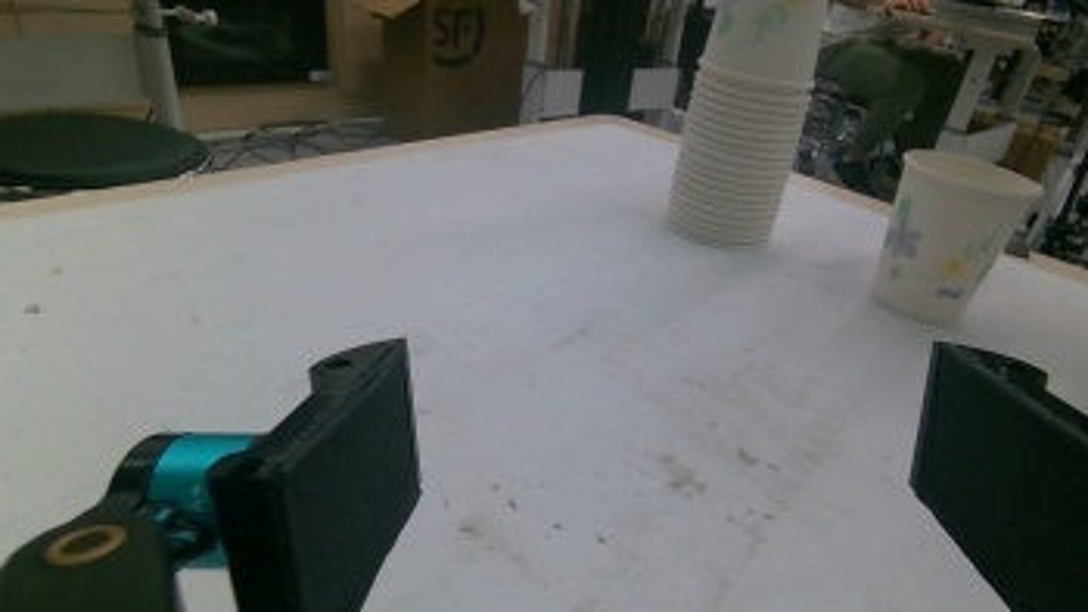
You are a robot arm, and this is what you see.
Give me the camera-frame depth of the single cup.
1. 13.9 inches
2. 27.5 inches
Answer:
1
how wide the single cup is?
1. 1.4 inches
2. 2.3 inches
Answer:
2
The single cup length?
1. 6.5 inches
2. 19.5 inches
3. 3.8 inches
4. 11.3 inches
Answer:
3
